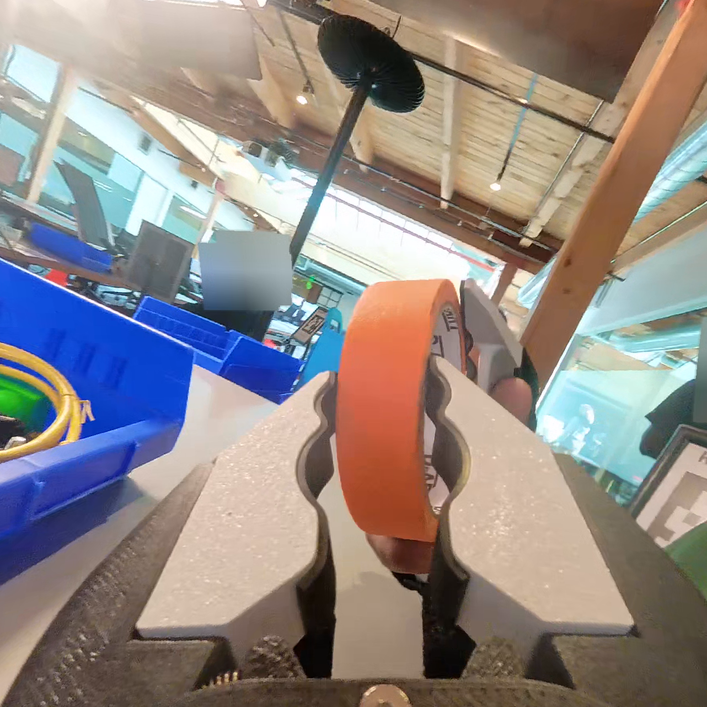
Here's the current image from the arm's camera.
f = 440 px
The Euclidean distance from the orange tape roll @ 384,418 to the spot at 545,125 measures 4862 mm.
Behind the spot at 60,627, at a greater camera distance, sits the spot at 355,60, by 1616 mm.
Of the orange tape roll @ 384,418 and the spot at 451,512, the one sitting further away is the orange tape roll @ 384,418.
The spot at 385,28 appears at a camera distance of 3783 mm.
